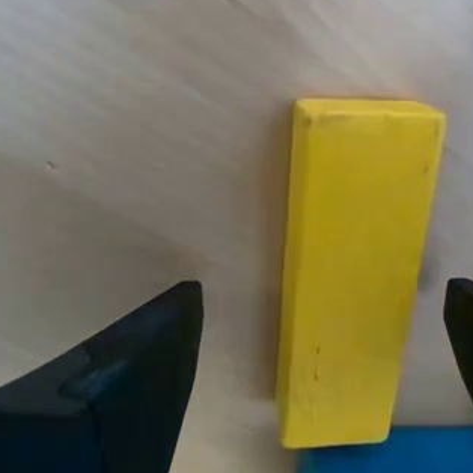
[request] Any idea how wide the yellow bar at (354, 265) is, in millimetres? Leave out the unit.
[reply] 27
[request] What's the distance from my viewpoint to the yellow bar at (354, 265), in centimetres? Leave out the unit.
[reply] 9.3
